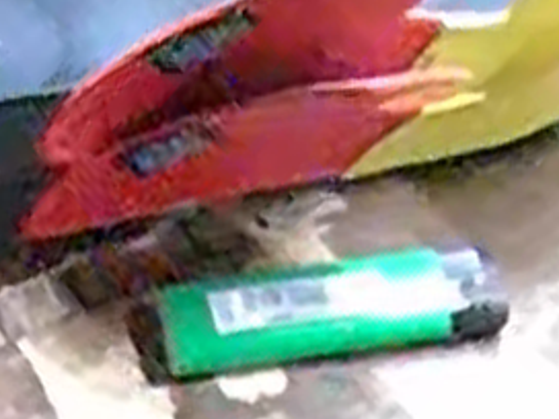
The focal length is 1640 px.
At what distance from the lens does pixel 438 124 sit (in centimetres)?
40.9

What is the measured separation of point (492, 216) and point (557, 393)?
0.05 m

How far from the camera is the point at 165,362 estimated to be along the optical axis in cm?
38.1

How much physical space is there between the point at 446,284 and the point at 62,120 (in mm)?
99

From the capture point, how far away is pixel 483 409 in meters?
0.38

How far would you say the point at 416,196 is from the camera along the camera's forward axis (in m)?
0.42

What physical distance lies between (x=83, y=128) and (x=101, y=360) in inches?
2.21

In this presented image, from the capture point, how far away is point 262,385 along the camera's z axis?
38.1 centimetres

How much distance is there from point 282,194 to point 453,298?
1.95 inches

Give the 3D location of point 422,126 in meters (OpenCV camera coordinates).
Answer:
(0.035, -0.021, 0.409)

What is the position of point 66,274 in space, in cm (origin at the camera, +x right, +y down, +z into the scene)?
(-5.2, 1.6, 39.6)

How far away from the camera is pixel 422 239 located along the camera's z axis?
16.31 inches

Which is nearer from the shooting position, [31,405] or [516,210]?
[31,405]

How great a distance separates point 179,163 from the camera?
383mm

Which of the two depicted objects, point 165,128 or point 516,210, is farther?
point 516,210

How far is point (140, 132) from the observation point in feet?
1.23

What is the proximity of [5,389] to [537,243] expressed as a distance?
13.7 cm

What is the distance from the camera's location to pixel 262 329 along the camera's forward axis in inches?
15.01

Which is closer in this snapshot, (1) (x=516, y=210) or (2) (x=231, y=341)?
(2) (x=231, y=341)

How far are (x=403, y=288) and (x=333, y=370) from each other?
0.03m

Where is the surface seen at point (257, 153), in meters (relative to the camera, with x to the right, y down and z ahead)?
(-0.005, -0.013, 0.385)
